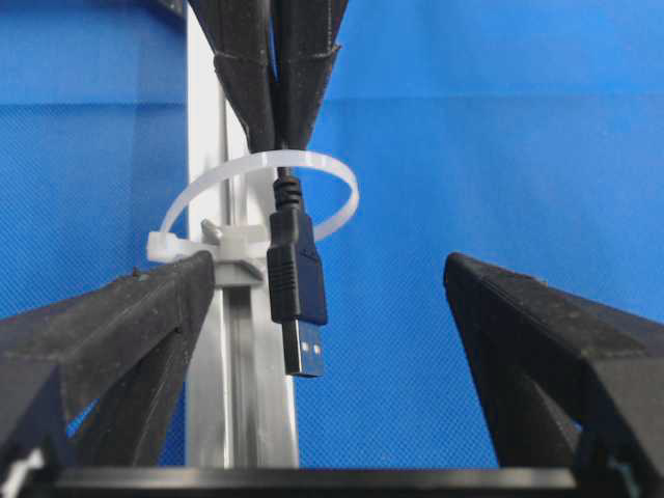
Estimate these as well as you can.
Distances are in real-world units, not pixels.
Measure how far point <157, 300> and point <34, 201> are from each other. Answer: Looks like 14.5cm.
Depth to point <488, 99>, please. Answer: 27.8cm.
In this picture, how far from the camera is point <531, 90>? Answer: 28.2cm from the camera.
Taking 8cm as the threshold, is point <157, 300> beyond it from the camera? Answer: yes
